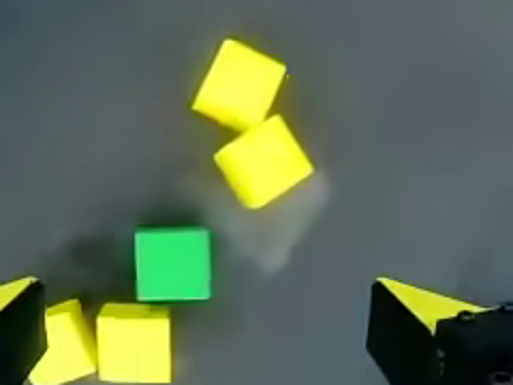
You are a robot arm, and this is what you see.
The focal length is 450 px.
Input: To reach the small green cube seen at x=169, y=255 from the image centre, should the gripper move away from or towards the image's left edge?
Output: Towards
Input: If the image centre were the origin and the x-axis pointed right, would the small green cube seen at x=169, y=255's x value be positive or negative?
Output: Negative
